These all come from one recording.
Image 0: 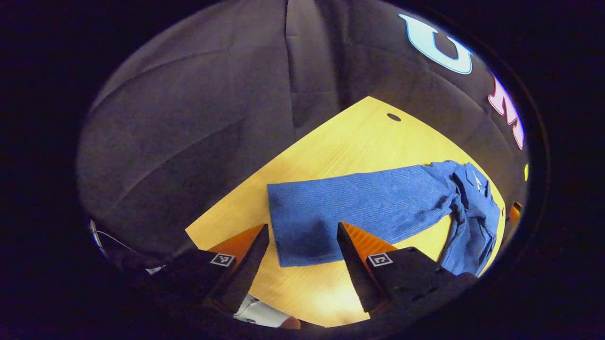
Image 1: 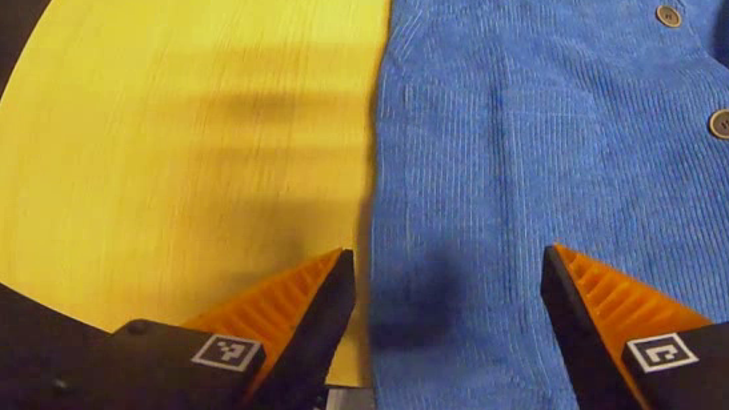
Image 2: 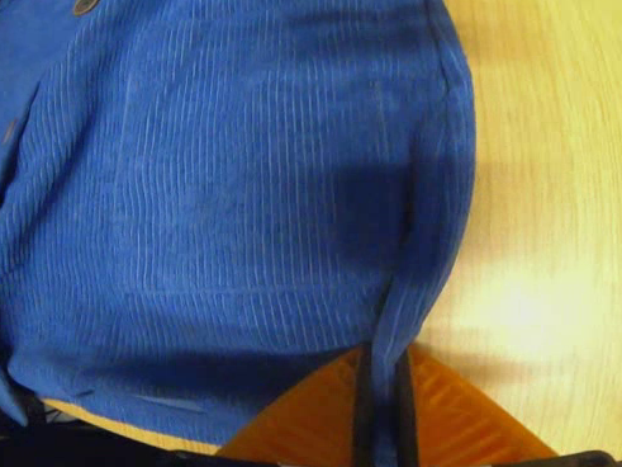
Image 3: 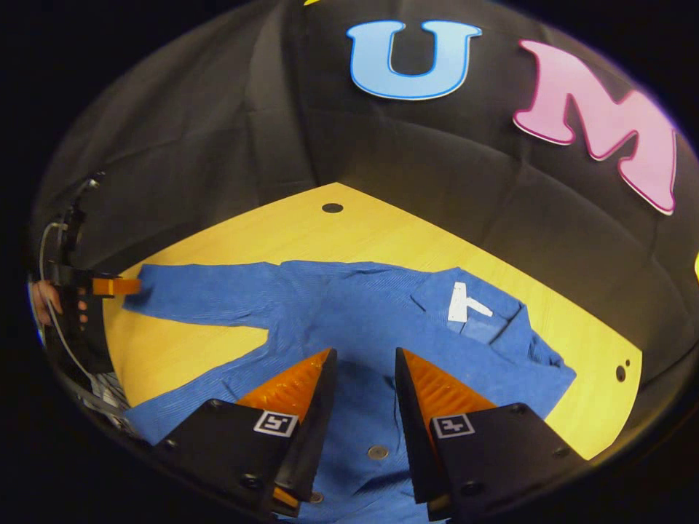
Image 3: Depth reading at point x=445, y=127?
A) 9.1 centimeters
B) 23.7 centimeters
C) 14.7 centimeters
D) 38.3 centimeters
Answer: D) 38.3 centimeters
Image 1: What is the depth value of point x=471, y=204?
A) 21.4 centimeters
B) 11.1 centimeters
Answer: A) 21.4 centimeters
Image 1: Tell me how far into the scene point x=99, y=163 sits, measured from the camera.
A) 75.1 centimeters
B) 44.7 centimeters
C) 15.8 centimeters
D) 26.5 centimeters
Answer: D) 26.5 centimeters
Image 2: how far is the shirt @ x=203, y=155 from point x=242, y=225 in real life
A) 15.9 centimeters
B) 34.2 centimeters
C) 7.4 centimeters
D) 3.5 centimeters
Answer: D) 3.5 centimeters
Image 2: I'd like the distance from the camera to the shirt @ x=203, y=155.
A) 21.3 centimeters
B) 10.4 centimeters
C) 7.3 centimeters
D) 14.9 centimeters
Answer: D) 14.9 centimeters
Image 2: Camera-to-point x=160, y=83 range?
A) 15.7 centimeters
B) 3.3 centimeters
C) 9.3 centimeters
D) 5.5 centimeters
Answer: A) 15.7 centimeters
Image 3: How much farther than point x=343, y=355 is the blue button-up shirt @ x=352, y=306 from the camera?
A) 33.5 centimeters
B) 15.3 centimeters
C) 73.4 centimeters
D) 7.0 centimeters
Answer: D) 7.0 centimeters
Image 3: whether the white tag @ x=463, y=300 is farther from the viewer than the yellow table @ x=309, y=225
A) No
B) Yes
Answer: A) No
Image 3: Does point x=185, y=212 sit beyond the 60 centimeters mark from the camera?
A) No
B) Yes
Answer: B) Yes
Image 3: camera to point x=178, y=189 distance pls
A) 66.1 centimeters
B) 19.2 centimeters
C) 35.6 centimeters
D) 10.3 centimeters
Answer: A) 66.1 centimeters
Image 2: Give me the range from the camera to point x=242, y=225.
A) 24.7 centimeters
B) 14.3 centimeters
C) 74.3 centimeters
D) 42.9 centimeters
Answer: B) 14.3 centimeters
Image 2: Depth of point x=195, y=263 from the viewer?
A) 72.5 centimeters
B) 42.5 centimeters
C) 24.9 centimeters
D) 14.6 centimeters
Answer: D) 14.6 centimeters
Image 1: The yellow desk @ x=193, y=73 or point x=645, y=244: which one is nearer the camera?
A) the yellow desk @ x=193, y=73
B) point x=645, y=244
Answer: B) point x=645, y=244
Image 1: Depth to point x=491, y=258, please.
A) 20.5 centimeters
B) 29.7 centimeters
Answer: A) 20.5 centimeters
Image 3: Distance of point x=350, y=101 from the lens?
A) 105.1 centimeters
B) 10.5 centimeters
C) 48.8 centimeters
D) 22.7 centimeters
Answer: C) 48.8 centimeters
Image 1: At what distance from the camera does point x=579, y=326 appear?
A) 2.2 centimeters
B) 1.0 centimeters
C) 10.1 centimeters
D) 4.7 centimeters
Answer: C) 10.1 centimeters
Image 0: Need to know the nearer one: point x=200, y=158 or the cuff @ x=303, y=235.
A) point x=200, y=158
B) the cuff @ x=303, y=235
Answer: B) the cuff @ x=303, y=235
